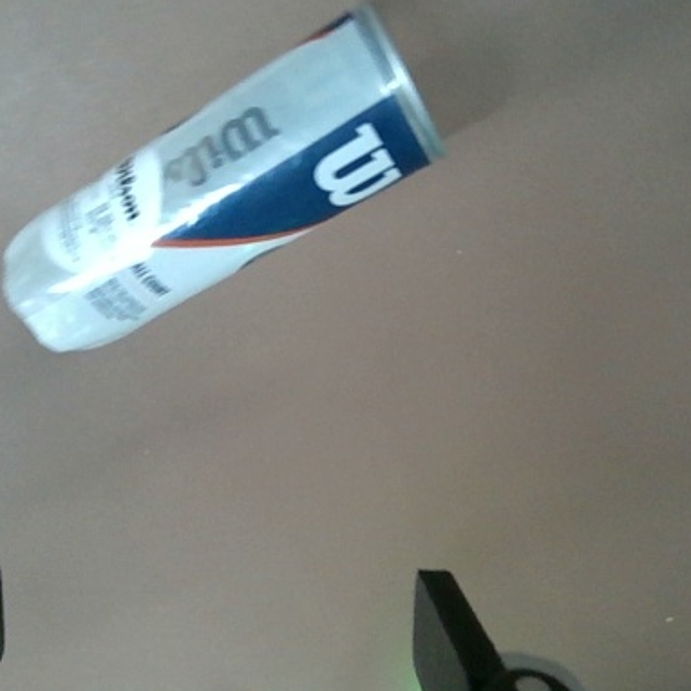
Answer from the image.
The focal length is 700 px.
lateral and vertical gripper move to the Wilson can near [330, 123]: 4 centimeters right, then 14 centimeters up
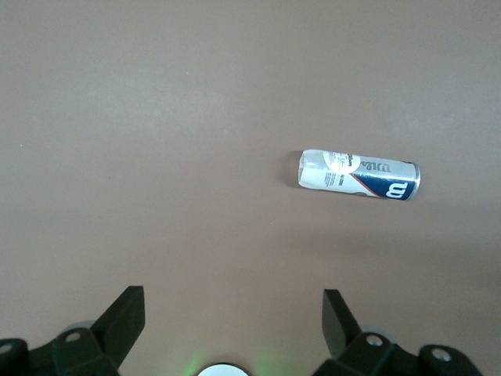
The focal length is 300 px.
lateral and vertical gripper move to the Wilson can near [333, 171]: 16 centimeters right, then 6 centimeters up
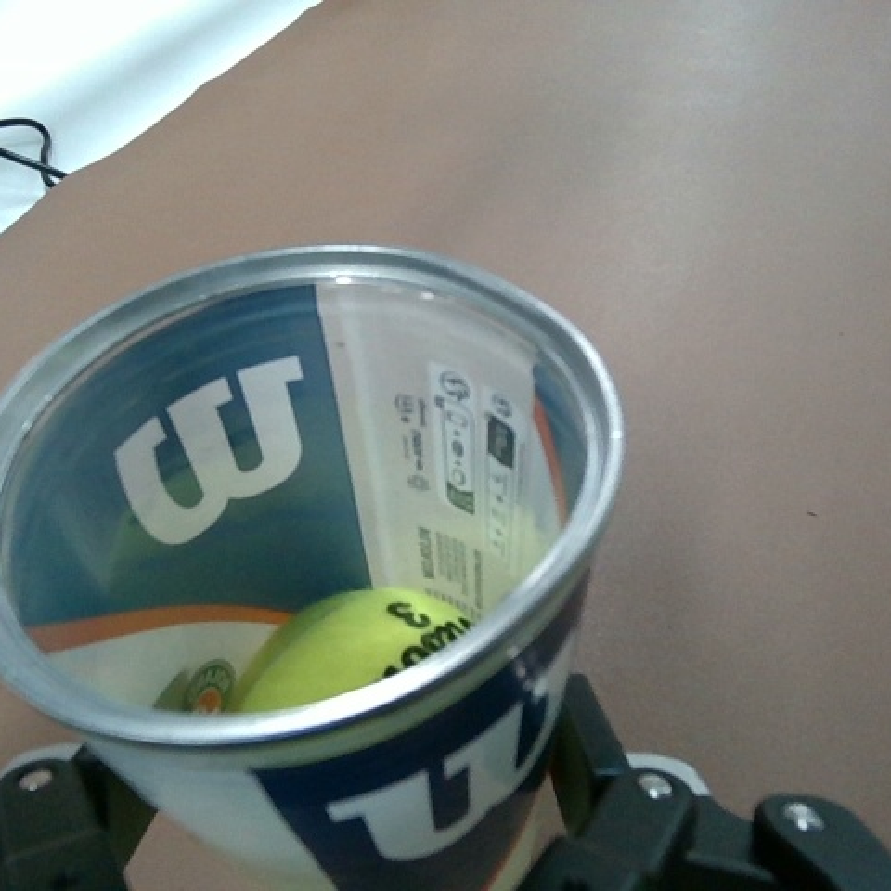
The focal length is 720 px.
lateral and vertical gripper move to the can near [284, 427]: 2 centimeters left, then 7 centimeters up
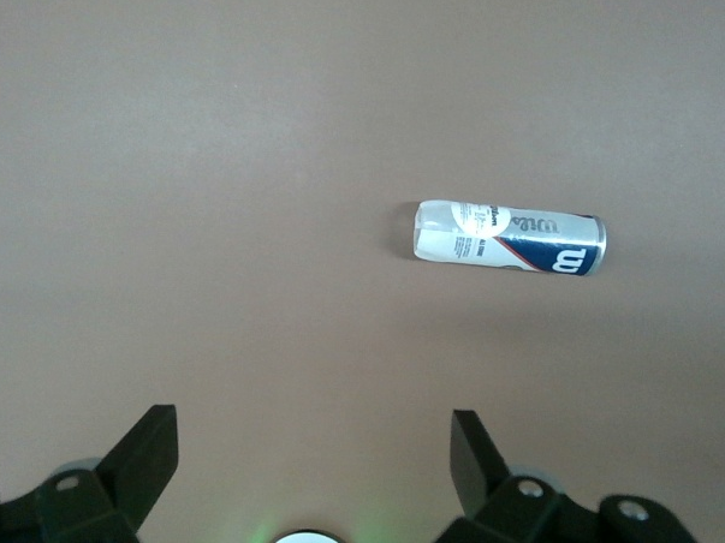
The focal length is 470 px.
lateral and vertical gripper move to the Wilson can: 18 centimeters right, then 6 centimeters up
